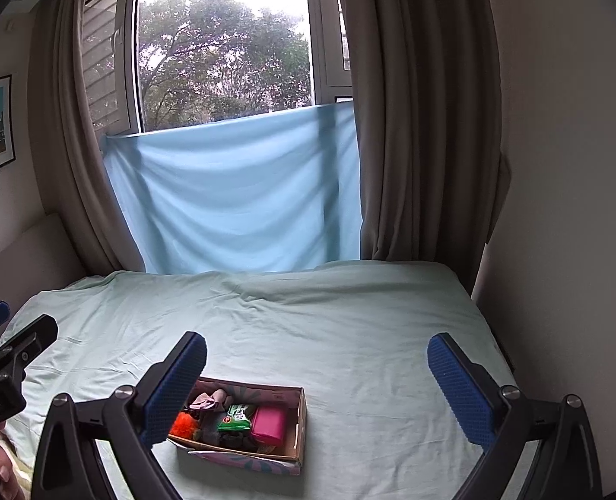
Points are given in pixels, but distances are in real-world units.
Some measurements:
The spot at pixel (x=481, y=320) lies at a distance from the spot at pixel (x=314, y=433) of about 57.4 cm.
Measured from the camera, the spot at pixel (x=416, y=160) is 79.5 cm away.
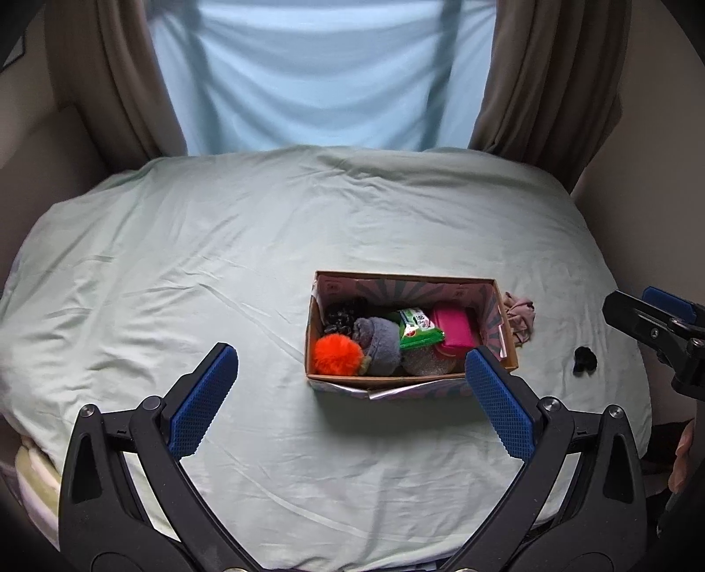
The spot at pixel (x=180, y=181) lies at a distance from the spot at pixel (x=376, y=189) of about 60.3 cm.
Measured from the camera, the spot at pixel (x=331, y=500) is 29.6 cm away.
